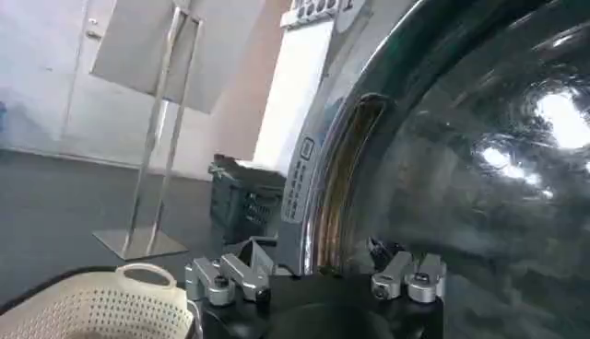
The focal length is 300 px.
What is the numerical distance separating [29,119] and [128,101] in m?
0.728

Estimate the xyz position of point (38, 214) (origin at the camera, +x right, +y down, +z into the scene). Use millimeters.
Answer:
(-1190, 185, 1363)

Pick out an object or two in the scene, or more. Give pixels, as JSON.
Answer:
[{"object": "metal stand", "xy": [141, 187]}]

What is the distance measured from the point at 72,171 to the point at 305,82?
184.9cm

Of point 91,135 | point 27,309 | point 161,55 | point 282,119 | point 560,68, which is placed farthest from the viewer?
point 91,135

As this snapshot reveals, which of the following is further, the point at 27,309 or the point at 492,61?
the point at 27,309

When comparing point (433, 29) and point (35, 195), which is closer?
point (433, 29)

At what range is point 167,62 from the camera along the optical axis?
47.58 inches

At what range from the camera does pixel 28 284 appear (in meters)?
0.886

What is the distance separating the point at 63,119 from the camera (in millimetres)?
2481

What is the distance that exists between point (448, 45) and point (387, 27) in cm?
5.5

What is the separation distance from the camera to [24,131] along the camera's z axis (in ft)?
7.731

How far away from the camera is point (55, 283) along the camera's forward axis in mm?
574

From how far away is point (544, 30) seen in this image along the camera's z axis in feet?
0.748

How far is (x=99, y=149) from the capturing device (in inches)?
105.63

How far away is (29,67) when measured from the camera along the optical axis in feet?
7.576

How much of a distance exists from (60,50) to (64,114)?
0.512m

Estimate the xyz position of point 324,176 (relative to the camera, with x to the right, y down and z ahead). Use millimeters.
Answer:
(25, 2, 286)
